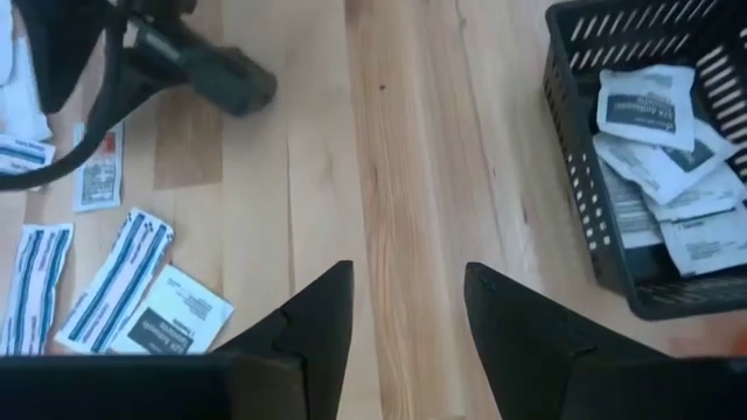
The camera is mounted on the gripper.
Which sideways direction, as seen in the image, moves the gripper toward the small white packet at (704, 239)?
right
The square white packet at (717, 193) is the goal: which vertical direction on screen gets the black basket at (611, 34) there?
down
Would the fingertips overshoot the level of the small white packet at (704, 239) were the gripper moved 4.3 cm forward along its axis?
no
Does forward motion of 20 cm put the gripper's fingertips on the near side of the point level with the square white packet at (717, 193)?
no
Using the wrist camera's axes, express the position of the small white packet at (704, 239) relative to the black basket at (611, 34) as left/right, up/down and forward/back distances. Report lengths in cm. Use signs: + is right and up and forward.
4.6, -11.0, -0.5
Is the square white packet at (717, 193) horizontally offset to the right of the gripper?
yes
